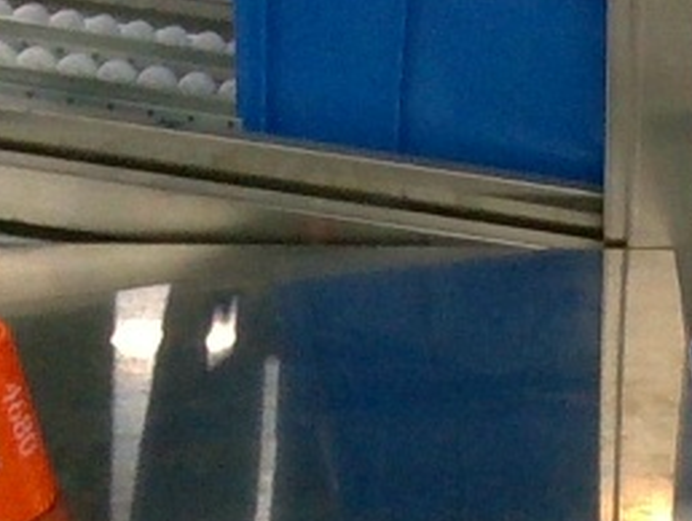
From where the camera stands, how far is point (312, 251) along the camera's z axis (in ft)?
2.54

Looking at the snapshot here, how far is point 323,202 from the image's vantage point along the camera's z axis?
81.0 centimetres

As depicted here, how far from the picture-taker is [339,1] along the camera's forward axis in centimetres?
81.3

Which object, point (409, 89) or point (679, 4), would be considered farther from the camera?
point (409, 89)

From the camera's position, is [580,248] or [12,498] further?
[580,248]

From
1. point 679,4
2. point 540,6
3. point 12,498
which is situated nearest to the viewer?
point 12,498

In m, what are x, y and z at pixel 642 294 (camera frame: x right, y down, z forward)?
(0.186, 0.020, 0.667)

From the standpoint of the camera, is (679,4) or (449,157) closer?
(679,4)

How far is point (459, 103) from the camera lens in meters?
0.81

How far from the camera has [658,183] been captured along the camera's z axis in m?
0.71

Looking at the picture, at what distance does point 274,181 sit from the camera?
0.82 metres

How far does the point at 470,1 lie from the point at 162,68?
37.8 cm

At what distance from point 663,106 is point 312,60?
273 mm

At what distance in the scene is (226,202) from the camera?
802mm

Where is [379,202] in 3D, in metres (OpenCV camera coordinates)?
(0.026, -0.041, 0.810)

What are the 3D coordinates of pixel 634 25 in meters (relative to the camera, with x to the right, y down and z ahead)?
(0.178, -0.146, 0.673)

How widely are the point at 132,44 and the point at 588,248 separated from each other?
585mm

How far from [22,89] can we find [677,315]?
2.088 ft

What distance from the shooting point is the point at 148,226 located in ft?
2.70

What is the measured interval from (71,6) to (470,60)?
2.055ft

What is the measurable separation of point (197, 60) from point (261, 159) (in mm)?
343

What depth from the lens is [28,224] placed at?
0.85 metres

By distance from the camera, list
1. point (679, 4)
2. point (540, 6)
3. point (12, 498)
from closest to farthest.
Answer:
1. point (12, 498)
2. point (679, 4)
3. point (540, 6)
